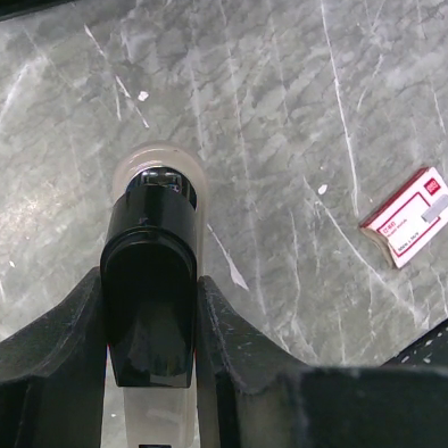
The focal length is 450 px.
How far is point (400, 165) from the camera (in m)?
0.325
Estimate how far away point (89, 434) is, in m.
0.090
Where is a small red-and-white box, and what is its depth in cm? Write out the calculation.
Location: (420, 209)
Opposite edges: (380, 247), (446, 186)
Apparent size = sqrt((446 - 380)^2 + (247 - 186)^2) = 90 px
Physical size ≈ 6.5 cm
Distance = focal length * physical size / apparent size = 450 * 6.5 / 90 = 32.5 cm
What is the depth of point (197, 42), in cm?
30.7
